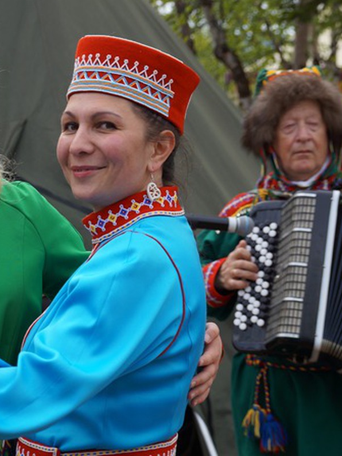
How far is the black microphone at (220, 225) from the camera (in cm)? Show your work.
Edges: (189, 225), (254, 225)
Real size across the view ≈ 21.7 cm
Size in the image = 254 − 189 = 65 px
Focal length ≈ 780 px
Depth = focal length × real size ÷ size in the image = 780 × 21.7 ÷ 65 = 260.4 cm
